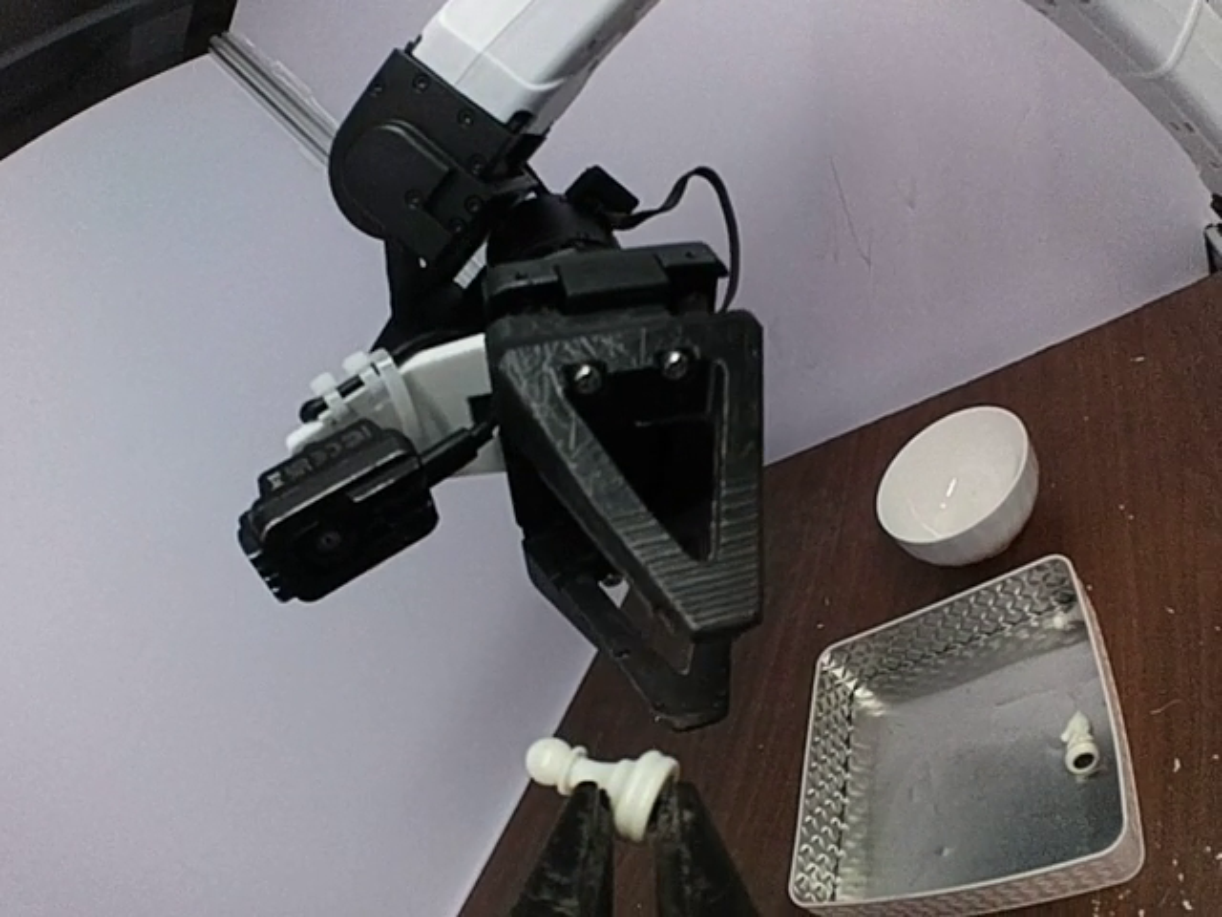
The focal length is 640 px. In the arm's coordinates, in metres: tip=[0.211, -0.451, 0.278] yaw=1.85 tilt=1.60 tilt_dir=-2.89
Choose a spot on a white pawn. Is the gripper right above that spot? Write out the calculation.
White pawn: at (602, 770)
Spot straight below the gripper: (635, 811)
Offset right in the picture: about 0.002 m
Offset up in the picture: about 0.002 m
Picture right, in the arm's axes = (cos(yaw), sin(yaw)) = (cos(1.85), sin(1.85)) = (-0.276, 0.961)
Picture up, in the arm's axes = (-sin(yaw), cos(yaw)) = (-0.961, -0.276)
Move = offset right * picture right + offset up * picture up = 0.002 * (-0.276, 0.961) + 0.002 * (-0.961, -0.276) = (-0.002, 0.001) m
Goal = tip + move = (0.211, -0.451) + (-0.002, 0.001) = (0.209, -0.450) m
Length of the move = sqrt((-0.002)^2 + 0.001^2) = 0.002 m
Lined up (within 0.02 m)? 0.002 < 0.02, so yes
